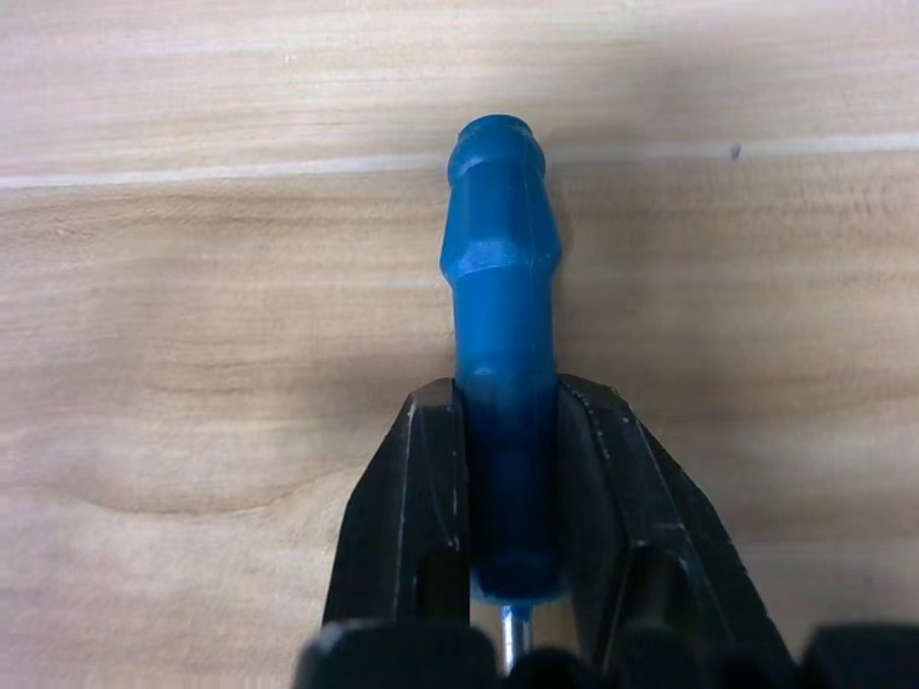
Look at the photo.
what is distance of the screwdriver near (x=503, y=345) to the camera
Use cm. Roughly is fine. 9 cm
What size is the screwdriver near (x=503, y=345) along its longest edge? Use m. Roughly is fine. 0.09 m
